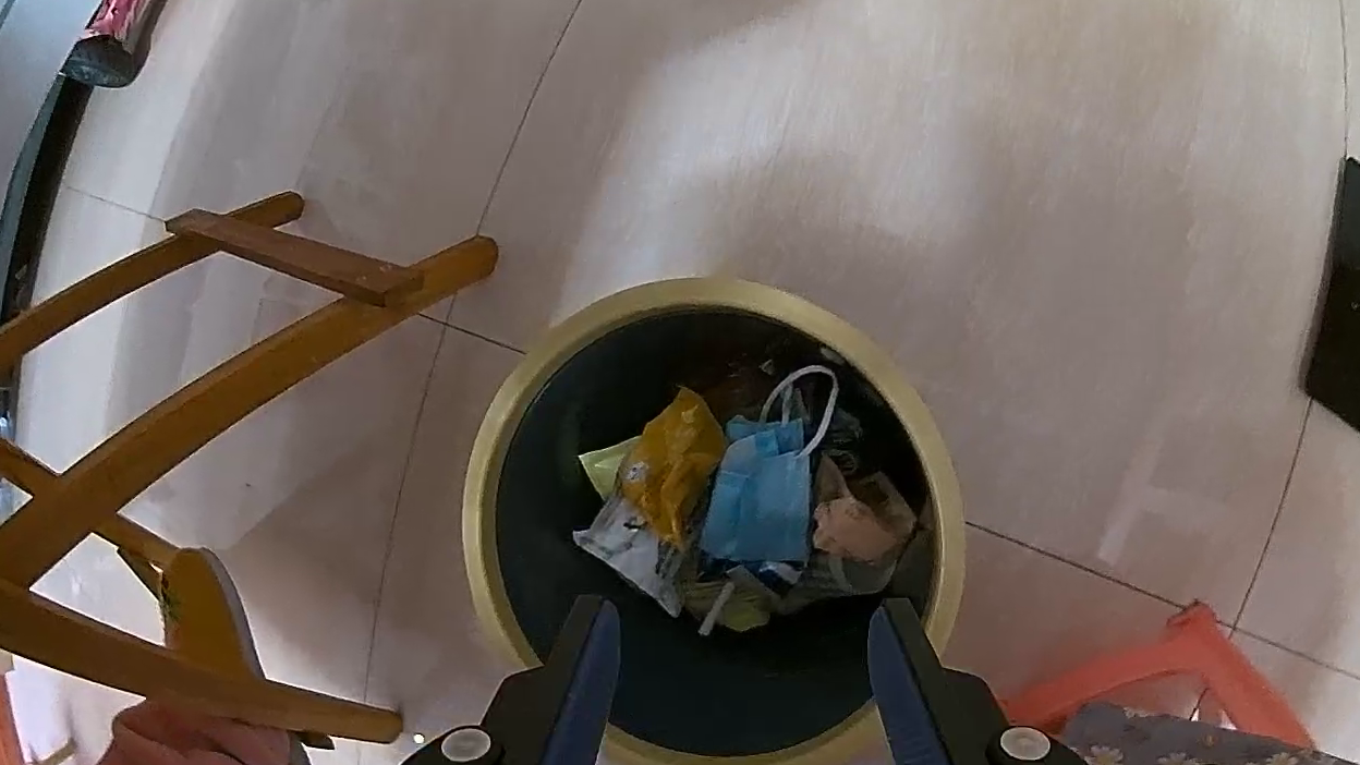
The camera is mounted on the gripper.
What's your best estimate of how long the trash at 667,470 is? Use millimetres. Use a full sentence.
Physically, the trash at 667,470 is about 80 millimetres in length.
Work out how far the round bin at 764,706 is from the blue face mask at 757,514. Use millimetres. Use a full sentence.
The 3D distance between the round bin at 764,706 and the blue face mask at 757,514 comes to 111 millimetres.
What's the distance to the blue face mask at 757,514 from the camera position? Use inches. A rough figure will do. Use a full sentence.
From where the picture was taken, the blue face mask at 757,514 is about 14 inches away.
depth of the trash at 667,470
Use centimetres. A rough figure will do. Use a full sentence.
The z-distance from the camera to the trash at 667,470 is 38 centimetres.
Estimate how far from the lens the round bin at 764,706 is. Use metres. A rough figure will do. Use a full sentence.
The range from the camera to the round bin at 764,706 is 0.37 metres.
